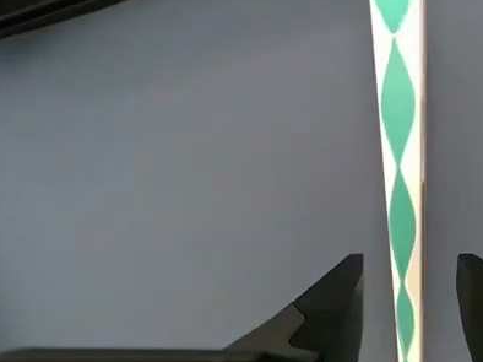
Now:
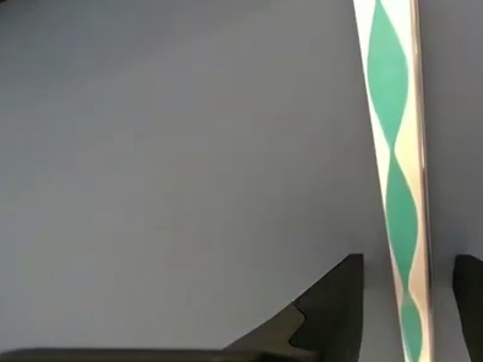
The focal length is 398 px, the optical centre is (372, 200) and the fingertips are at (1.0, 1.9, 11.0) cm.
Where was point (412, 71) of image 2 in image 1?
[417, 103]
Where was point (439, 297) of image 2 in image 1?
[430, 294]
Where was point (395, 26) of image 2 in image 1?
[407, 67]
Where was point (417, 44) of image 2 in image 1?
[422, 82]
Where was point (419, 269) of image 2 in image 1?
[415, 266]
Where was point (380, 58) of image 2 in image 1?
[391, 90]
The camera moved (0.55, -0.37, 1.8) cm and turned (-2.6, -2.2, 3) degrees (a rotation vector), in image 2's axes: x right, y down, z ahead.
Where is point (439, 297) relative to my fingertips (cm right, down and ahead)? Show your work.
In image 1: (430, 294)
Lens distortion: small
Without the rotation = (430, 294) rotated by (2.6, 2.2, -3) degrees = (449, 272)
Shift in y = 272 − 297 = -25 px
Pixels from centre = 272 − 200 = 72 px
Depth = (focal length × move down − pixels from centre × move ahead) ÷ shift = (398 × (-0.37) − 72 × 1.8) ÷ (-25) = (-147.26 − 129.6) ÷ (-25) = -276.86 ÷ (-25) = 11.1 cm
Right of the camera = (x − centre x) × depth ÷ focal length = (439 − 372) × 11.1 ÷ 398 = 1.9 cm
Down from the camera = (y − centre y) × depth ÷ focal length = (297 − 200) × 11.1 ÷ 398 = 2.7 cm
Offset = (right, down, depth) − fingertips = (1.9, 2.7, 11.1) − (1.0, 1.9, 11.0) = (0.9, 0.8, 0.1) cm
Between the fingers? yes
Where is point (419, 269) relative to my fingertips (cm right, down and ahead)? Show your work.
In image 1: (415, 266)
Lens distortion: small
Without the rotation = (415, 266) rotated by (2.6, 2.2, -3) degrees = (433, 245)
Shift in y = 245 − 269 = -24 px
Pixels from centre = 245 − 200 = 45 px
Depth = (focal length × move down − pixels from centre × move ahead) ÷ shift = (398 × (-0.37) − 45 × 1.8) ÷ (-24) = (-147.26 − 81) ÷ (-24) = -228.26 ÷ (-24) = 9.5 cm
Right of the camera = (x − centre x) × depth ÷ focal length = (419 − 372) × 9.5 ÷ 398 = 1.1 cm
Down from the camera = (y − centre y) × depth ÷ focal length = (269 − 200) × 9.5 ÷ 398 = 1.6 cm
Offset = (right, down, depth) − fingertips = (1.1, 1.6, 9.5) − (1.0, 1.9, 11.0) = (0.1, -0.3, -1.5) cm
Between the fingers? yes
